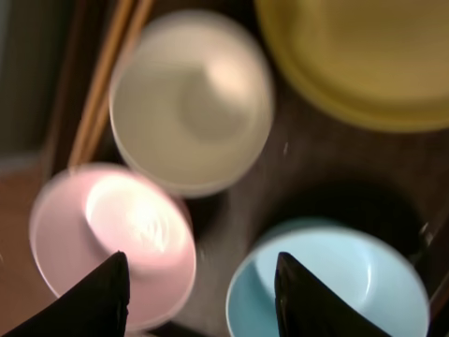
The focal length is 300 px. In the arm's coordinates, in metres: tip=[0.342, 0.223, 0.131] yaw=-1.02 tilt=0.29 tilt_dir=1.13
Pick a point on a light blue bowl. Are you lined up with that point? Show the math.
Light blue bowl: at (354, 262)
Where the gripper would land: (229, 180)
Gap right in the image: about 0.092 m
Gap up in the image: about -0.057 m
Image right, in the arm's axes = (cos(yaw), sin(yaw)) = (cos(-1.02), sin(-1.02)) = (0.523, -0.852)
Image up, in the arm's axes = (-sin(yaw), cos(yaw)) = (0.852, 0.523)
Move = gap right * image right + gap up * image up = 0.092 * (0.523, -0.852) + (-0.057) * (0.852, 0.523) = (0.000, -0.108) m
Target = tip + move = (0.342, 0.223) + (0.000, -0.108) = (0.342, 0.115) m
Distance to move = sqrt(0.000^2 + (-0.108)^2) = 0.108 m
Lined up (within 0.02 m)? 0.108 >= 0.02, so no
